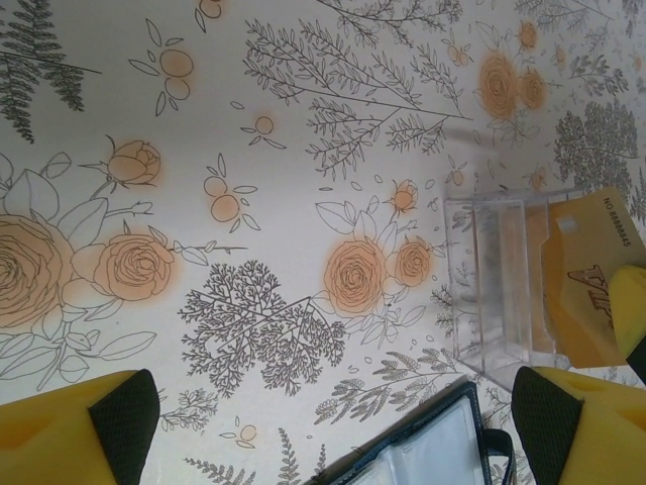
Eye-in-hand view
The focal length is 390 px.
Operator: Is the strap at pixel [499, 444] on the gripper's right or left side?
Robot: right
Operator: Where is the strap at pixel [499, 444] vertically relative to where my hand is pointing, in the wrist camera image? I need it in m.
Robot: down by 0.165 m
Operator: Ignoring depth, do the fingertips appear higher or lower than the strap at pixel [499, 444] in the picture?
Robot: higher
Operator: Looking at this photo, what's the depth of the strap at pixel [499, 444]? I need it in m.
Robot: ~0.263 m
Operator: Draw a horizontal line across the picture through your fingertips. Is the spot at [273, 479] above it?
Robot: no
